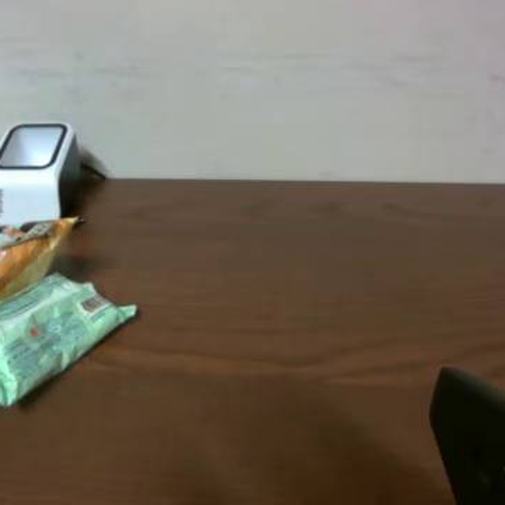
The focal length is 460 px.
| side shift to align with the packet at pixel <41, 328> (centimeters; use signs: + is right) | -10.5 |
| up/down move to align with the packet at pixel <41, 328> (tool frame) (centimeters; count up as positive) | -10.9 |
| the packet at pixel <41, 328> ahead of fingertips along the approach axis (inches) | 7.5 |
